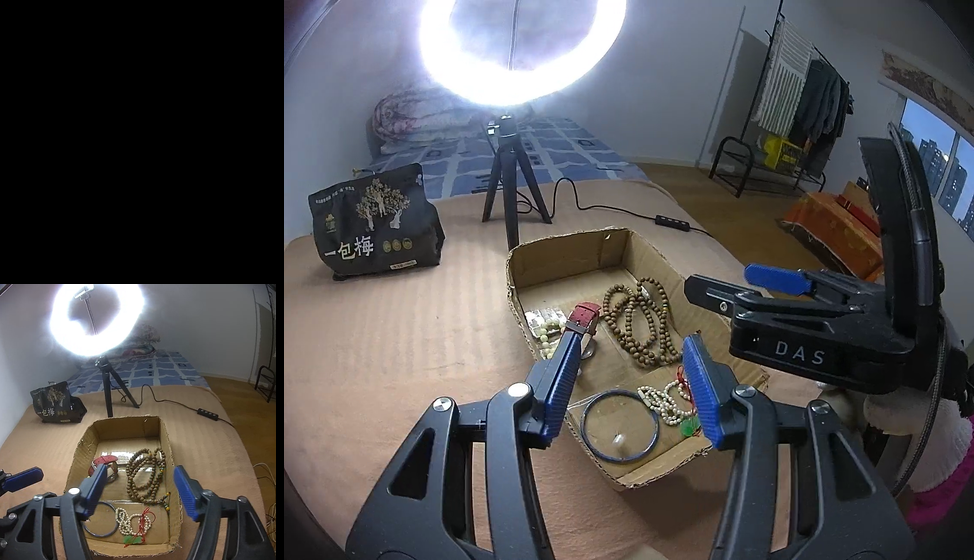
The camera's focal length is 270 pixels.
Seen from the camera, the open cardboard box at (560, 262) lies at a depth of 31.8 cm.
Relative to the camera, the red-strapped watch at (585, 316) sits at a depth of 22.6 cm.
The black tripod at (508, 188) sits 31.9 cm from the camera.
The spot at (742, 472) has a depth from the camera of 4.7 cm.
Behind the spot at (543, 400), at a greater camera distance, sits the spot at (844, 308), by 2.7 cm.
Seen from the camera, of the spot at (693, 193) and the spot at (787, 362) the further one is the spot at (693, 193).
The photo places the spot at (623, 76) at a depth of 132.1 cm.
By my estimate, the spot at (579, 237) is 31.5 cm from the camera.
